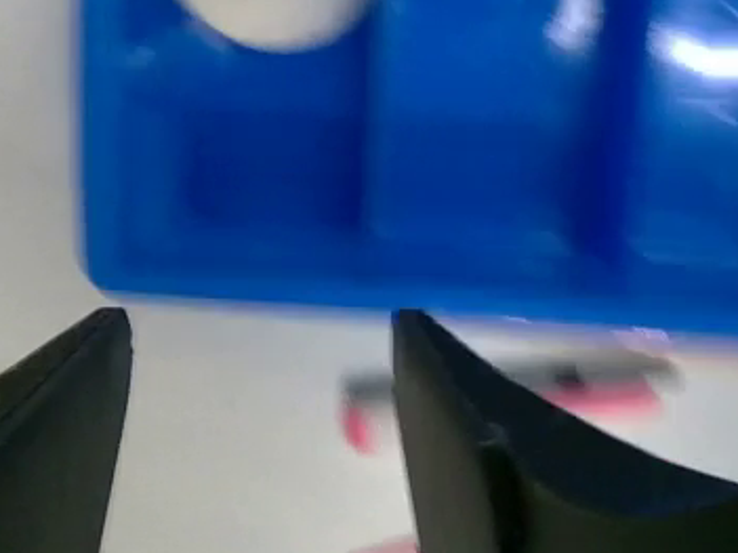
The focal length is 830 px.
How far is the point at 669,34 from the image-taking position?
0.31 metres

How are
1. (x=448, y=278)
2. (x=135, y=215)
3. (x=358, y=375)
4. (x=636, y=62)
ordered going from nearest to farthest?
(x=448, y=278) < (x=135, y=215) < (x=636, y=62) < (x=358, y=375)

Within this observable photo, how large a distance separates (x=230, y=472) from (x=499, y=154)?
7.04 inches

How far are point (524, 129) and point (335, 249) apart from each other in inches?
3.42

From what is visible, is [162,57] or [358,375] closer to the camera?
[162,57]

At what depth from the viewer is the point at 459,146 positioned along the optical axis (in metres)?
0.32

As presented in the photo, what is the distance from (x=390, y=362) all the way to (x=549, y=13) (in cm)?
15.0

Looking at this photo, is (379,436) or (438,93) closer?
(438,93)

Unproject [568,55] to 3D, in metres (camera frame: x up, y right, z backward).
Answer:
(0.082, 0.073, -0.309)

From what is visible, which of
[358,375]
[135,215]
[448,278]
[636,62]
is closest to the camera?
[448,278]

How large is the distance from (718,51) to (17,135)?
0.28 m

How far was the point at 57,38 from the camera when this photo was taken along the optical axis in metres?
0.32

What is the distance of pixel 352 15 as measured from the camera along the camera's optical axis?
11.24 inches

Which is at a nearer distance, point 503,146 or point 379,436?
point 503,146

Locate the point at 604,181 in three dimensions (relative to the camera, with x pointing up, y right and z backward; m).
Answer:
(0.036, 0.089, -0.321)

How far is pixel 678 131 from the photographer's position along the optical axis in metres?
0.32

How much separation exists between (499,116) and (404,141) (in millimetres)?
37

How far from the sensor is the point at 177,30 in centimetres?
31.1

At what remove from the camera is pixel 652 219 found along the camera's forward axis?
323mm

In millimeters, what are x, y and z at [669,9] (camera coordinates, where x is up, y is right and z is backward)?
(97, 108, -303)

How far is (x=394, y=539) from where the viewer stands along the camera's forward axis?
36.7 centimetres

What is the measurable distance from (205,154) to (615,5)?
0.16 m

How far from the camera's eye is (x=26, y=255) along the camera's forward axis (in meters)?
0.34
